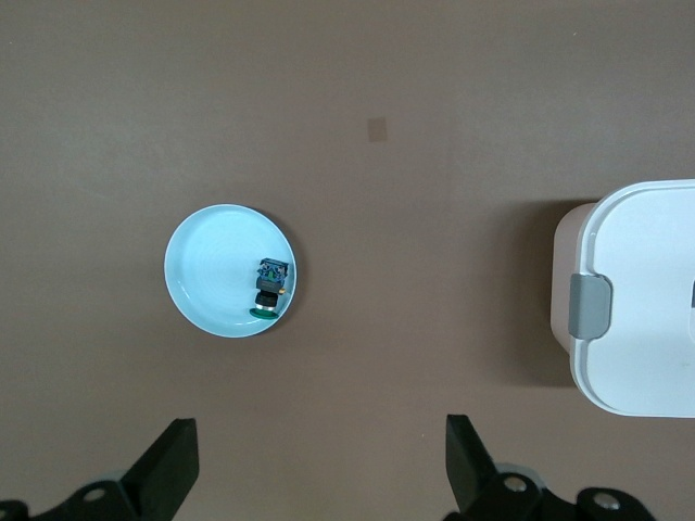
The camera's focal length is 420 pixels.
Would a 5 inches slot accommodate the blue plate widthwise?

no

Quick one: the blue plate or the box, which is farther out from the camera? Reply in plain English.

The blue plate.

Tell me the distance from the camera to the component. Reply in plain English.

21.9 inches or so.

